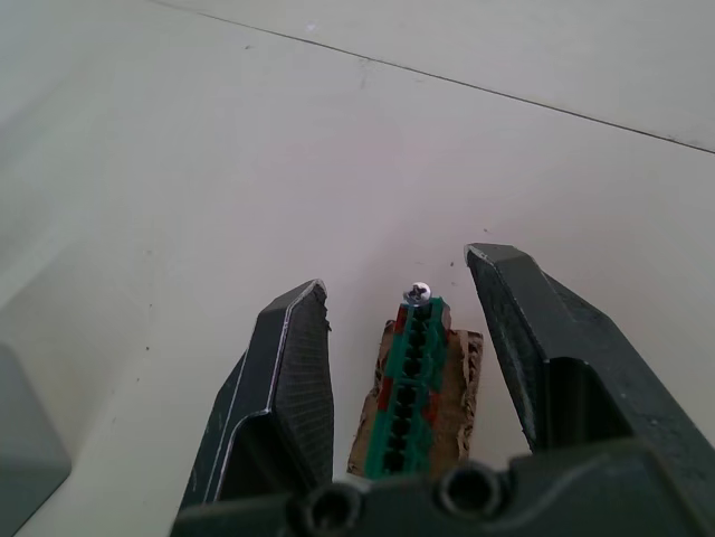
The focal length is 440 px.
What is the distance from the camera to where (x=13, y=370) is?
146 mm

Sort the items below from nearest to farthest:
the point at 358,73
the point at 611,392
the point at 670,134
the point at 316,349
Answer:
the point at 611,392, the point at 316,349, the point at 670,134, the point at 358,73

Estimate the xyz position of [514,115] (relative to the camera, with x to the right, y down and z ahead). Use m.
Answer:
(0.053, -0.051, 0.148)

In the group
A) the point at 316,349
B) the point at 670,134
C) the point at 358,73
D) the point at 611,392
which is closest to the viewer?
the point at 611,392

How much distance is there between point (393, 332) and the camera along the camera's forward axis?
0.333 feet

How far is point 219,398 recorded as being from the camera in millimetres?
66

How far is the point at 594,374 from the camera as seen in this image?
5.7 cm

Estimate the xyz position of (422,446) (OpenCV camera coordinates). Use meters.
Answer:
(0.014, 0.038, 0.093)

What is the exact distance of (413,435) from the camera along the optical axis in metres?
0.09

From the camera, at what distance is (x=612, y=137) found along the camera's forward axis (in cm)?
13.6

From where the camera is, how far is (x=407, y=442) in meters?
0.09

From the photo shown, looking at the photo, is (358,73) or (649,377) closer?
(649,377)

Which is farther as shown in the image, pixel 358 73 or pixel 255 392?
pixel 358 73

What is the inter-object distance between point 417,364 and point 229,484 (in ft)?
0.17

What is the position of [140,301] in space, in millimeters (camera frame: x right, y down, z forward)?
(-76, 12, 152)

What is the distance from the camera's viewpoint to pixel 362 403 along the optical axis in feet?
0.36

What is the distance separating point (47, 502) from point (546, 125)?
7.43 inches

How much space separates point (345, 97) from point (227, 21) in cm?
9.9

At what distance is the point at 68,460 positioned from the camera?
0.419ft

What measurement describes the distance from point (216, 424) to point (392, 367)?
44mm

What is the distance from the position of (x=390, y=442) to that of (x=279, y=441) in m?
0.03

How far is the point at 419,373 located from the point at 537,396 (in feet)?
0.12
